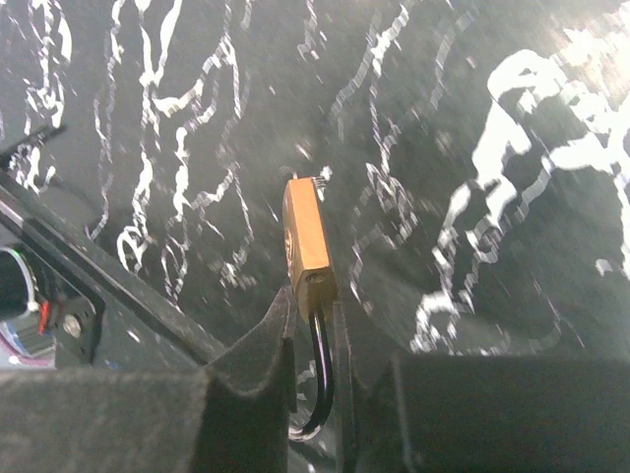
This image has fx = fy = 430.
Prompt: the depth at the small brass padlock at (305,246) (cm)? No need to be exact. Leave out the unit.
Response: 12

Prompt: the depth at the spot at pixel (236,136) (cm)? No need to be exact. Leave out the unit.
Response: 24

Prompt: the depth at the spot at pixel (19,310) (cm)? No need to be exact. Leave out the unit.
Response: 37

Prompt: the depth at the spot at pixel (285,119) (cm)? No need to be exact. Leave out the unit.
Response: 22

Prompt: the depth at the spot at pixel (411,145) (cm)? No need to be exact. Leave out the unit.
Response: 19

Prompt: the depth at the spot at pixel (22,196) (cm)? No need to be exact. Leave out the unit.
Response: 38

